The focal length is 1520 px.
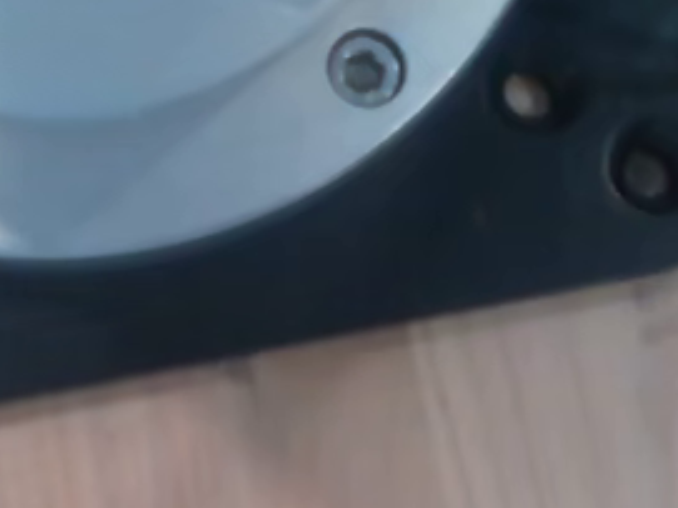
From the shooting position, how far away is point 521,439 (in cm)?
18.7

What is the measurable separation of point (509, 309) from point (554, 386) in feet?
0.036

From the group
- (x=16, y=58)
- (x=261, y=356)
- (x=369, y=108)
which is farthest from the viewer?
(x=261, y=356)

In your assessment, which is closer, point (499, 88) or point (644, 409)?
point (499, 88)

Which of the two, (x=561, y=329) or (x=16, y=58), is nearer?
(x=16, y=58)

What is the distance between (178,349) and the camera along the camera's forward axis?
15.9cm

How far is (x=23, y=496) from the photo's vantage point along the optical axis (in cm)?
17.7

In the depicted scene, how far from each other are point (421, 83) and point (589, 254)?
3.6cm

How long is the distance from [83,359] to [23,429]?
0.025 meters

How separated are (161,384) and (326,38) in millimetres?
59

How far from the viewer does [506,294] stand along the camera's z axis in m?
0.186

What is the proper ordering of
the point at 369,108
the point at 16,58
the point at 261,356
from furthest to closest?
the point at 261,356
the point at 369,108
the point at 16,58

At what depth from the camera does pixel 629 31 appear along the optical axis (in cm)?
19.6

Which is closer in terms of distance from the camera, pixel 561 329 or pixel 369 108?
pixel 369 108

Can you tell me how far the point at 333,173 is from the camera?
164 millimetres

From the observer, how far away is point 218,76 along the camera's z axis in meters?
0.130

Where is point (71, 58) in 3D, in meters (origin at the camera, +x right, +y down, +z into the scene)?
(-0.020, -0.015, 0.118)

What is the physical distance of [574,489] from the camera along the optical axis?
187 mm

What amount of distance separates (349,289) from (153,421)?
0.033 m

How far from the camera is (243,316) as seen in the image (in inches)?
6.42

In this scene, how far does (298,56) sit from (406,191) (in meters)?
0.039

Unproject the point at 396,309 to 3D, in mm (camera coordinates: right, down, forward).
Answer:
(7, 7, 184)

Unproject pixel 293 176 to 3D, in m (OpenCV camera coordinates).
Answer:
(-0.005, -0.008, 0.163)
